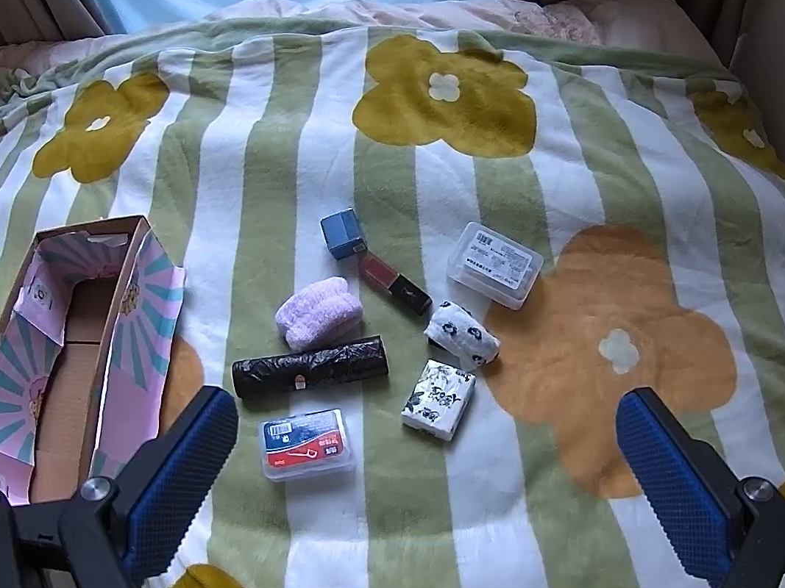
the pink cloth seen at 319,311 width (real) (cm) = 7.7
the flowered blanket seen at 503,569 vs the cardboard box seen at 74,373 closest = flowered blanket
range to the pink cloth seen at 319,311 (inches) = 16.2
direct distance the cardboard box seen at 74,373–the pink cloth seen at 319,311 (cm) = 29.9
